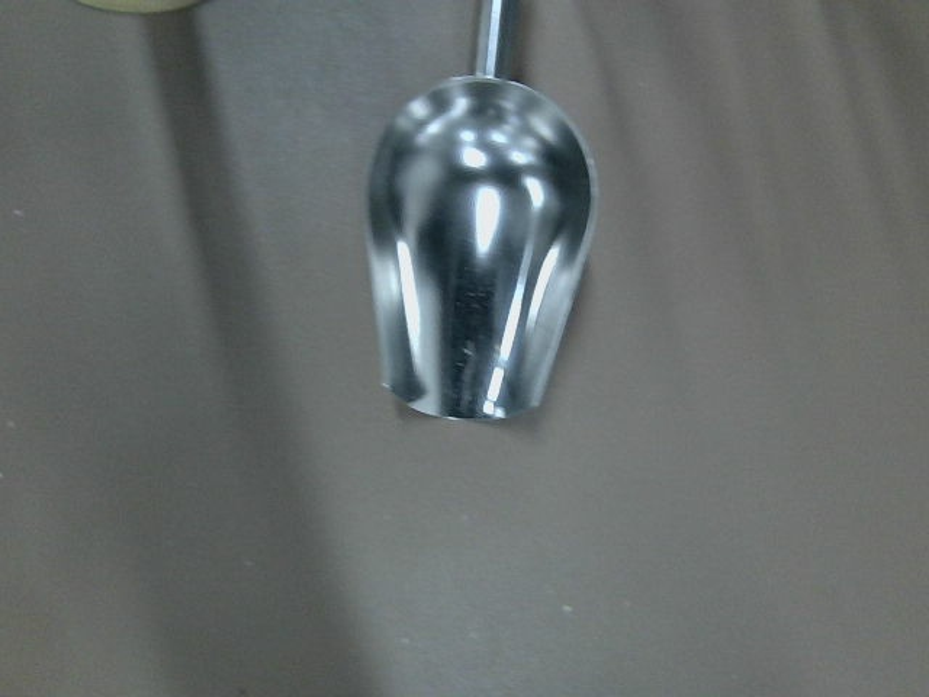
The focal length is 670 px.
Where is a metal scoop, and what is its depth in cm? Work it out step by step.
Position in the image: (482, 173)
Opposite edges: (370, 209), (592, 209)
Span in the image = 592 - 370 = 222 px
Actual span ≈ 9.4 cm
Distance = focal length × actual span / span in the image = 670 × 9.4 / 222 = 28.4 cm
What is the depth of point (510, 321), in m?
0.296
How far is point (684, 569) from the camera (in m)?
0.322
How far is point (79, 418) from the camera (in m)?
0.305
